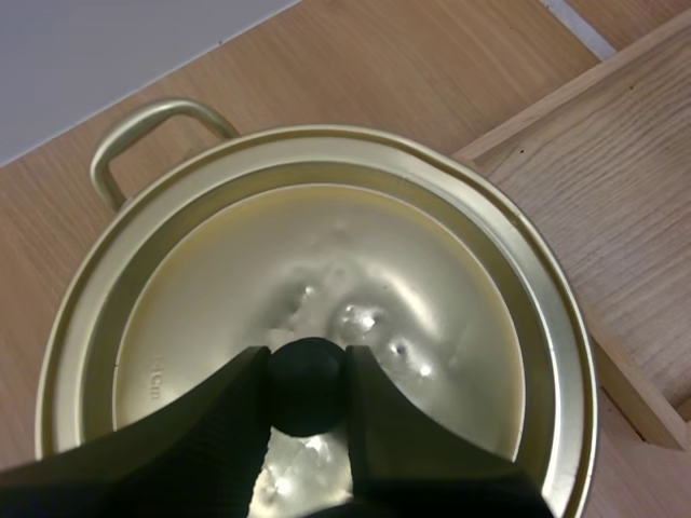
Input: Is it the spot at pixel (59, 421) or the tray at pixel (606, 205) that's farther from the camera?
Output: Looks like the tray at pixel (606, 205).
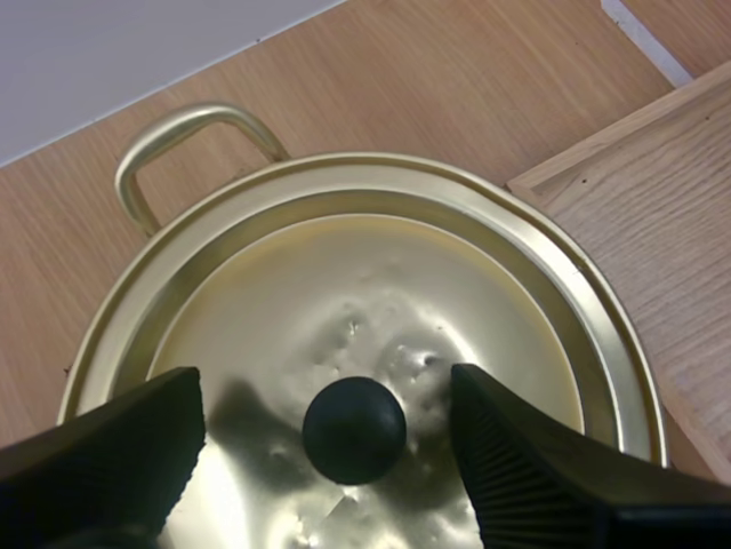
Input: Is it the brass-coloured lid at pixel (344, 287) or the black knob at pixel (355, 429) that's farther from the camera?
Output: Looks like the brass-coloured lid.
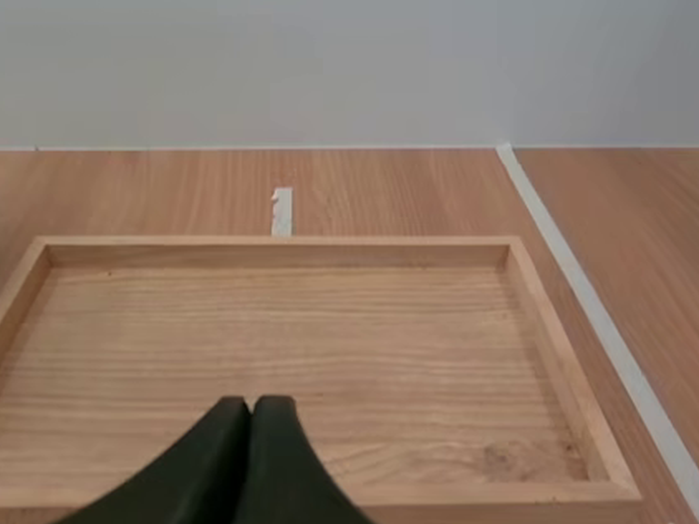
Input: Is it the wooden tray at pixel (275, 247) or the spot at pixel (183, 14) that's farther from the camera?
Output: Looks like the spot at pixel (183, 14).
